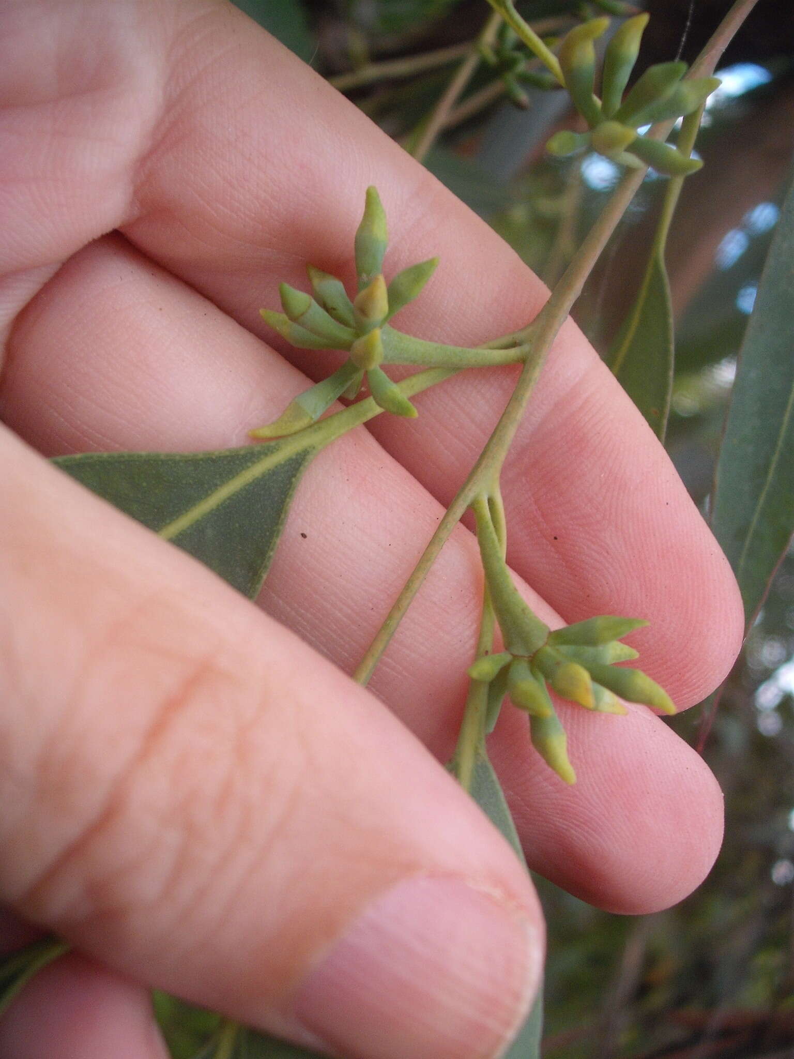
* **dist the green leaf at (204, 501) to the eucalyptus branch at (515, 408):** 0.030 metres
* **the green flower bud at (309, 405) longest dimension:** 0.011 metres
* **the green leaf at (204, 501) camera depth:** 0.109 metres
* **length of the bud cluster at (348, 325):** 0.022 metres
